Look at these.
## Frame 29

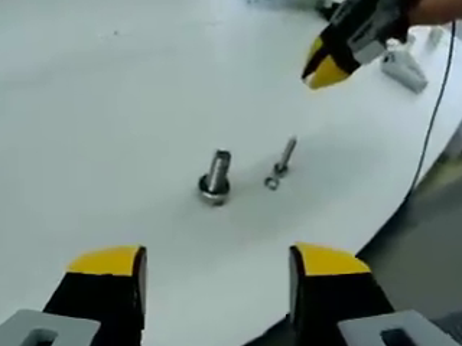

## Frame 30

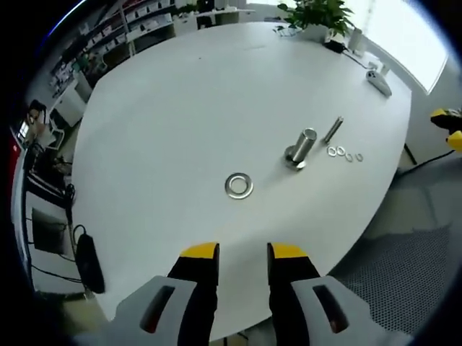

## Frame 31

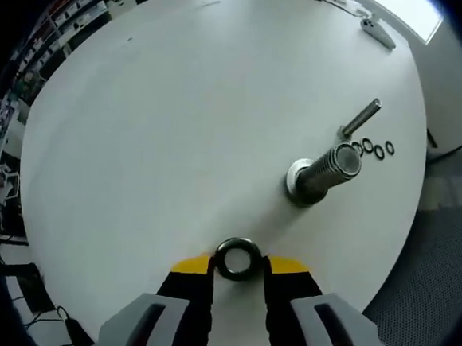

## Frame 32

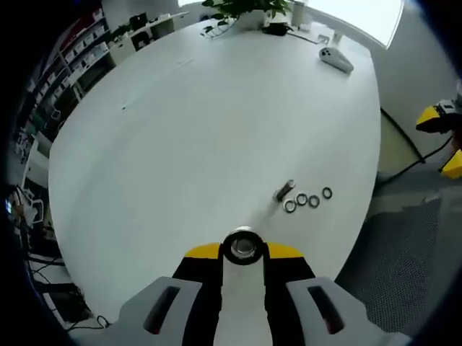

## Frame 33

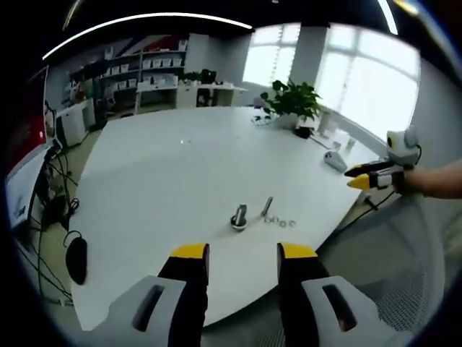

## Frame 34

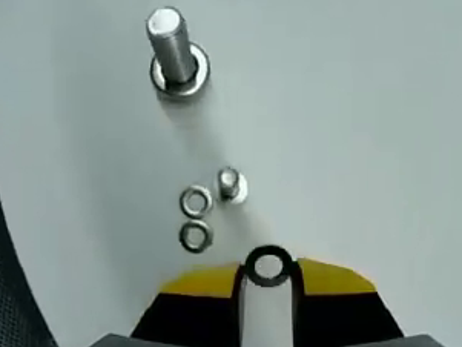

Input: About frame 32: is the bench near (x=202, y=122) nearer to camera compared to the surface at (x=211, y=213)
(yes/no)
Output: no
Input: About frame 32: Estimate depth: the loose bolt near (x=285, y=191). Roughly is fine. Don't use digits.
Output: seven inches
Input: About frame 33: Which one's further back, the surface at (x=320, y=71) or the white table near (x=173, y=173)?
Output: the surface at (x=320, y=71)
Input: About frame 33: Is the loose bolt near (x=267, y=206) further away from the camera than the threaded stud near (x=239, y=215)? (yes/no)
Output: yes
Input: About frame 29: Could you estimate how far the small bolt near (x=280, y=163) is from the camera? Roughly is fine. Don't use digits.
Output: fifteen inches
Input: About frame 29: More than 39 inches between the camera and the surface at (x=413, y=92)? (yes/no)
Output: no
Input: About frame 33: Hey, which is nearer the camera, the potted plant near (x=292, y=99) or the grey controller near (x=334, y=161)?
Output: the grey controller
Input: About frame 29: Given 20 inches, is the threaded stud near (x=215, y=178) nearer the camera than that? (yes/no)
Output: yes
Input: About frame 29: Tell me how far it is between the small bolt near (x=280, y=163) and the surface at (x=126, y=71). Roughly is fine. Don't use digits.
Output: twelve inches
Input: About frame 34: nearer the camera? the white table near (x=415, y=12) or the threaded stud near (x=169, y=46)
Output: the threaded stud
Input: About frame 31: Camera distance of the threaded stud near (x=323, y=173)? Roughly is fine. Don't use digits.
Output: three inches
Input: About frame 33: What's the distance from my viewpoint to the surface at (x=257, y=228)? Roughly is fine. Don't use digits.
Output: thirteen inches
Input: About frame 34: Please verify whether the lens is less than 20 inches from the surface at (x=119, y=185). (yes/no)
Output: yes
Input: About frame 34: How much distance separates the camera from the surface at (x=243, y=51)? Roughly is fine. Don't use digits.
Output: eight inches
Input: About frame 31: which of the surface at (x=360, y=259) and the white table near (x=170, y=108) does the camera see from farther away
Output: the white table near (x=170, y=108)
